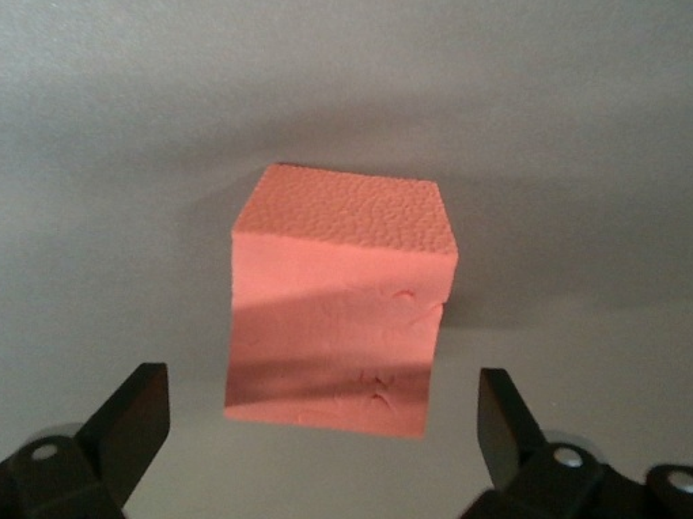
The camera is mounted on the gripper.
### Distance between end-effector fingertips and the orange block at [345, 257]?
Roughly 6 centimeters.

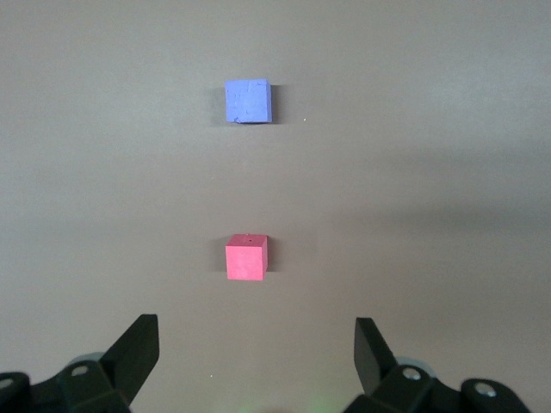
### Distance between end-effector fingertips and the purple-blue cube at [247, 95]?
Roughly 39 centimeters.

